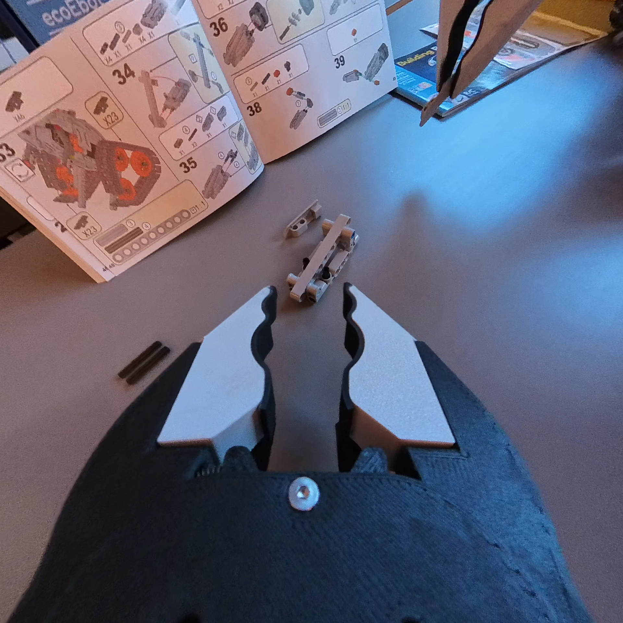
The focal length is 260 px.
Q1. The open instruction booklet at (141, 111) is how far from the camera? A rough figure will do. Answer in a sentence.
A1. Seen from the camera, the open instruction booklet at (141, 111) lies at a depth of 7 in.

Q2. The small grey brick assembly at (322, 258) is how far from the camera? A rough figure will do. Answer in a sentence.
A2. Seen from the camera, the small grey brick assembly at (322, 258) lies at a depth of 7 in.

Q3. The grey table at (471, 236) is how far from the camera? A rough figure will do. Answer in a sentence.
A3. Seen from the camera, the grey table at (471, 236) lies at a depth of 8 in.

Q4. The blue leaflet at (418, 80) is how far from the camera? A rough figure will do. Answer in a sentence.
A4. Seen from the camera, the blue leaflet at (418, 80) lies at a depth of 12 in.

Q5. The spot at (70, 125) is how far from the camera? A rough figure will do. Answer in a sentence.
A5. Seen from the camera, the spot at (70, 125) lies at a depth of 7 in.

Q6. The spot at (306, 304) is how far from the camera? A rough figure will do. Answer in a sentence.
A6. Seen from the camera, the spot at (306, 304) lies at a depth of 7 in.

